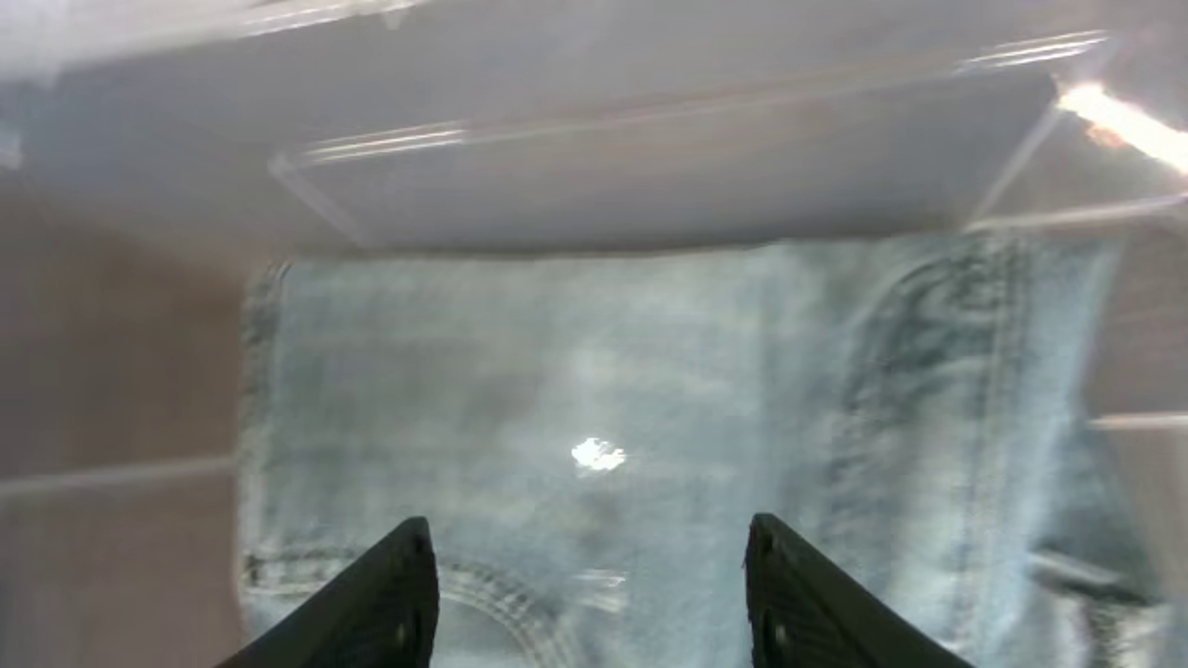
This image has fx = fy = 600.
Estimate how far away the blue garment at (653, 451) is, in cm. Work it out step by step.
Actual span ≈ 27.9 cm
Edge pixels: (244, 451), (1105, 451)
Span in pixels = 1105 − 244 = 861 px
Distance = focal length × actual span ÷ span in pixels = 600 × 27.9 ÷ 861 = 19.4 cm
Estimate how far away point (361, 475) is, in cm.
19.1
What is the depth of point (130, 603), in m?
0.255
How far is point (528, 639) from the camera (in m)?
0.172
